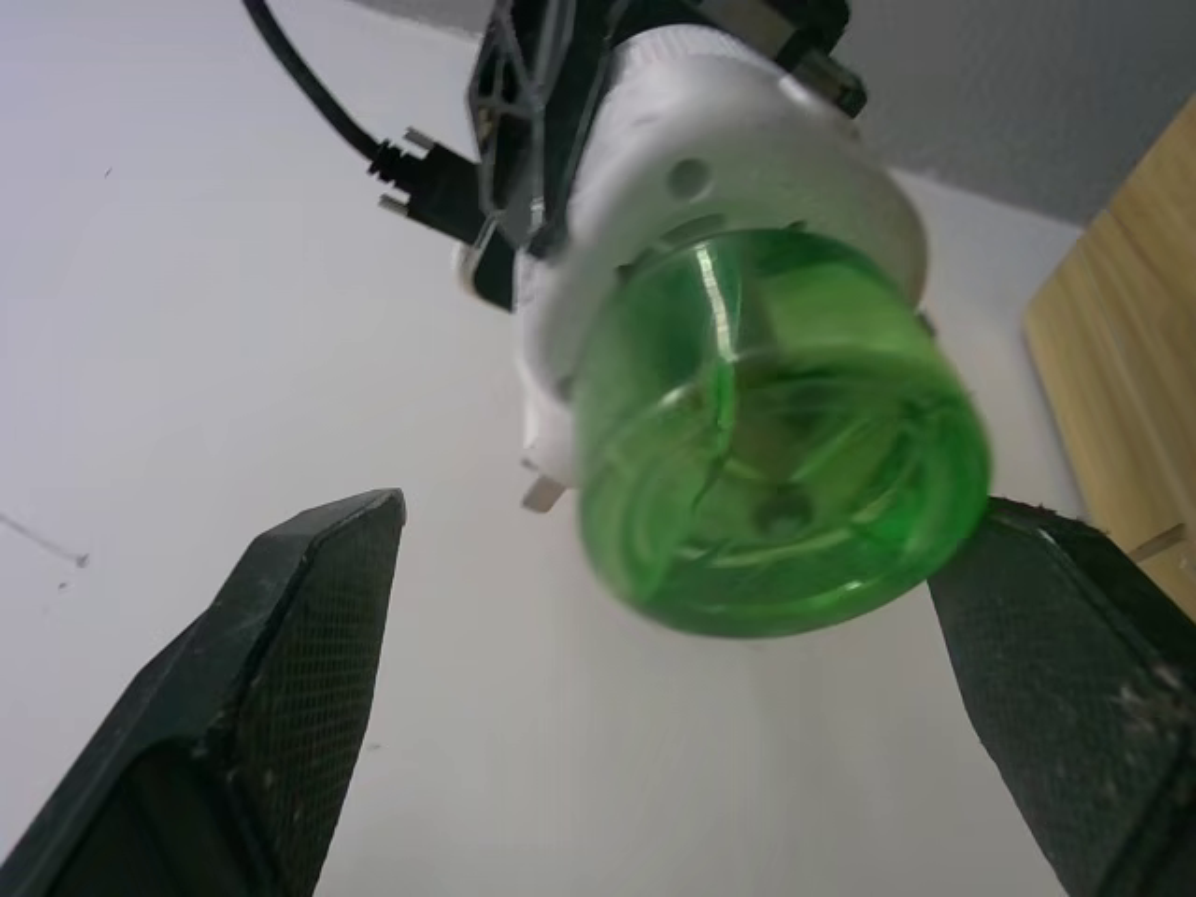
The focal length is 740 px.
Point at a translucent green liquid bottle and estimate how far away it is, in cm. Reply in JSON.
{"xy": [782, 447], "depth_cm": 8.0}
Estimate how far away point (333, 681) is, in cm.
7.4
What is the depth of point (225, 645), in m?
0.063
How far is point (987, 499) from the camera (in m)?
0.081
